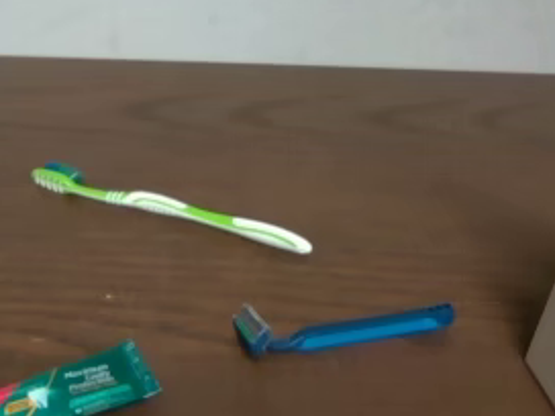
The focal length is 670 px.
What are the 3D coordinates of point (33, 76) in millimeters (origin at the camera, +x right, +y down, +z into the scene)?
(-210, -114, 563)

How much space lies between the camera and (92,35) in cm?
58.8

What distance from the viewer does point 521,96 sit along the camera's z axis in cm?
60.7

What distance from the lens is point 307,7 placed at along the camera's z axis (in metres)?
0.59

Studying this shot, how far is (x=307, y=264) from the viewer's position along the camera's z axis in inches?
15.30

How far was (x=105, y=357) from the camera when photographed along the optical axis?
30.8cm

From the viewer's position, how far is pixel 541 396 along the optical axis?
32.3 cm

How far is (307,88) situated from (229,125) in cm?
9.9

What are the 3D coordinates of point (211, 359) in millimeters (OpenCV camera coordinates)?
(-32, 73, 326)

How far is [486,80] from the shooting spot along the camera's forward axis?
633 millimetres

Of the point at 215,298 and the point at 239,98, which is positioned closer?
the point at 215,298

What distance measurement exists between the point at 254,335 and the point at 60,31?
1.252ft

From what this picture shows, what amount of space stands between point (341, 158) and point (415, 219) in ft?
0.27

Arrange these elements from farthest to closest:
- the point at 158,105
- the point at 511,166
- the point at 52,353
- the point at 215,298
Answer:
the point at 158,105 > the point at 511,166 > the point at 215,298 > the point at 52,353

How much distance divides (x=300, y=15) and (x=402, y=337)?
35.1cm

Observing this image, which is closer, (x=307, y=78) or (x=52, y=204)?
(x=52, y=204)

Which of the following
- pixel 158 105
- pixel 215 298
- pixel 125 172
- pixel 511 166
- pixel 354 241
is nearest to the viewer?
pixel 215 298

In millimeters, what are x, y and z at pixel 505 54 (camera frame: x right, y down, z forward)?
(224, -152, 641)

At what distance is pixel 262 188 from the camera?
1.473 feet

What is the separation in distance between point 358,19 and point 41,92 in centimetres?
28.7

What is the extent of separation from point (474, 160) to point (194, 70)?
10.23 inches

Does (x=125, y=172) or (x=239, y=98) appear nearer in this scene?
(x=125, y=172)

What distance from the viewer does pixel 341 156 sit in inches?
19.43
